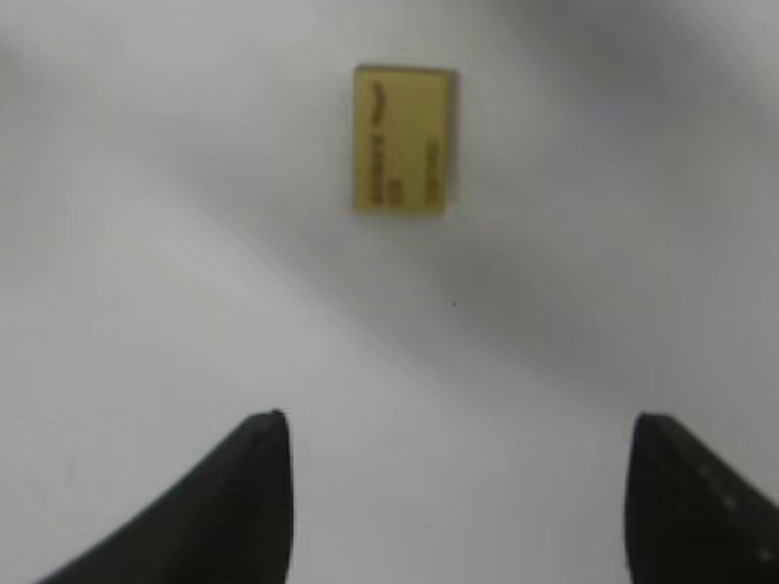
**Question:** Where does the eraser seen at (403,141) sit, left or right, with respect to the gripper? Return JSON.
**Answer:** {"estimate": "left"}

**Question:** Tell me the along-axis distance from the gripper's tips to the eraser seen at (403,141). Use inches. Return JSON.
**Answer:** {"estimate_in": 2.9}

